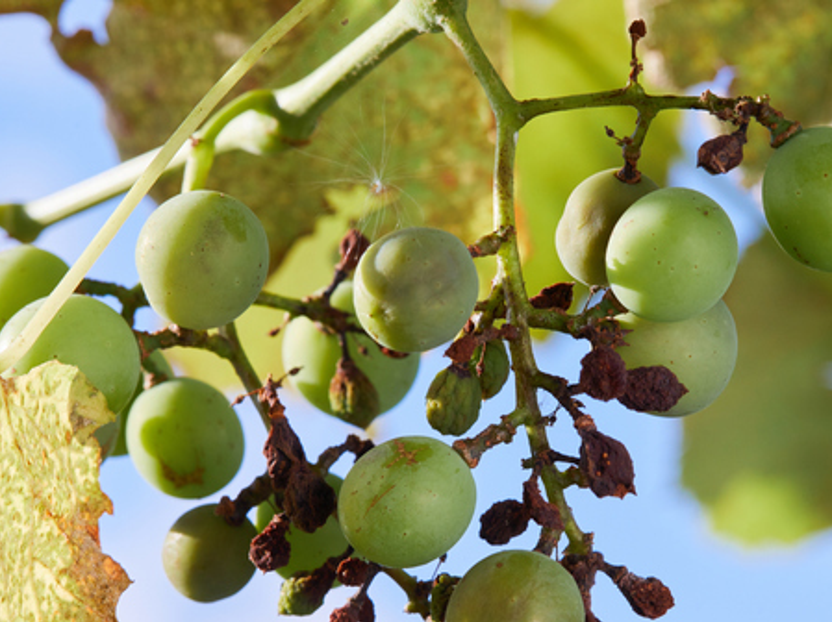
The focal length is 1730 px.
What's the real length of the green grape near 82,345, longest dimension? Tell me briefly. close to 0.6 inches
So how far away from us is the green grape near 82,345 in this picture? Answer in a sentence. It's 7.2 inches away.
